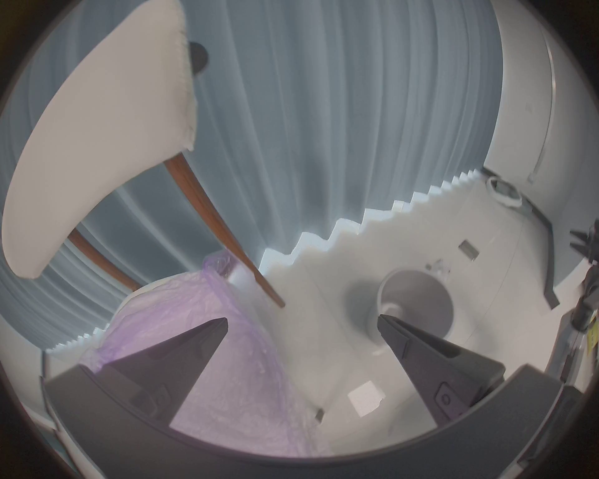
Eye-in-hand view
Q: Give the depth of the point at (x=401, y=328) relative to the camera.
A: The range from the camera to the point at (x=401, y=328) is 0.063 meters.
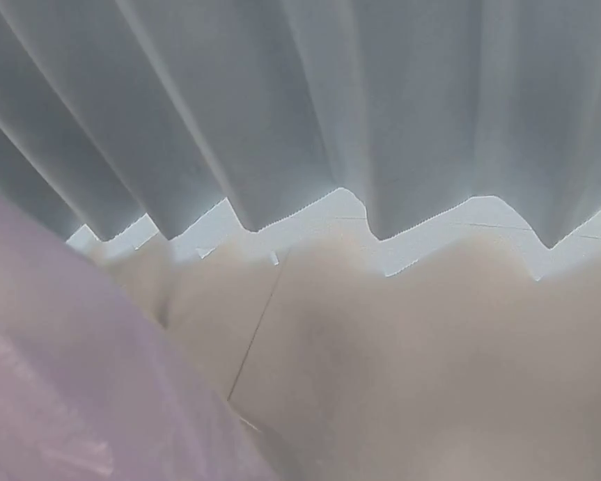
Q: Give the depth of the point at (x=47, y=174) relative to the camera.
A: The range from the camera to the point at (x=47, y=174) is 0.608 meters.
